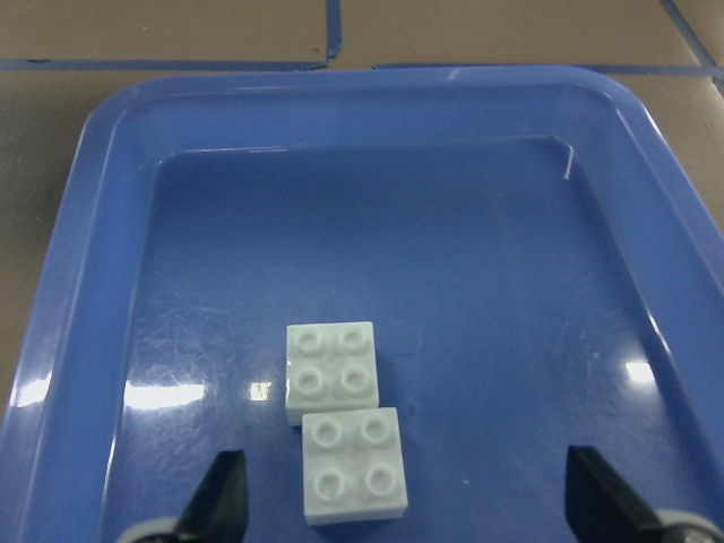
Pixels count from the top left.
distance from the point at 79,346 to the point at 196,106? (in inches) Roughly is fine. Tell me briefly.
As the crow flies, the point at 79,346 to the point at 196,106 is 5 inches.
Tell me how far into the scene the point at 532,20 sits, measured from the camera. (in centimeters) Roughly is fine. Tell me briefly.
Along the camera's viewing axis, the point at 532,20 is 36 centimeters out.
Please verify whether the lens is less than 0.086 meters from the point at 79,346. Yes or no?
No.
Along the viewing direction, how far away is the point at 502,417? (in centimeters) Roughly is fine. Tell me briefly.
The range from the camera to the point at 502,417 is 20 centimeters.
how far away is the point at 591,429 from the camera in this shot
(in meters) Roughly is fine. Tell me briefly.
From the lens, the point at 591,429 is about 0.20 meters away.
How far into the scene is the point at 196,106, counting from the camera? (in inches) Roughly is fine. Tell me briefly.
From the viewpoint of this photo, the point at 196,106 is 10 inches away.
